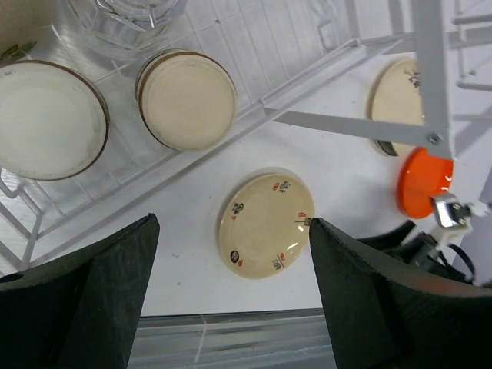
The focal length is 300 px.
the rack at <262, 40> offset left or right of the fingertips - right by 2 centimeters
the rack at <262, 40> distance along gripper axis - 28 centimeters
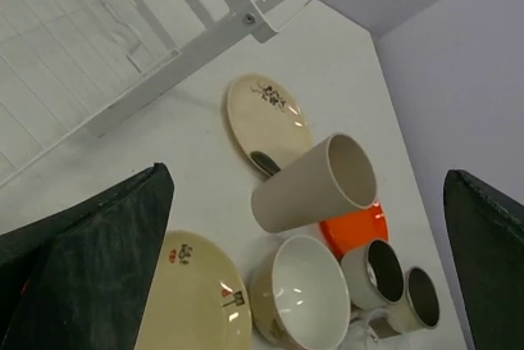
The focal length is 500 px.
the dish rack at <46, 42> offset left or right of the fingertips - left by 25 centimeters
the dish rack distance along gripper axis - 26 centimeters
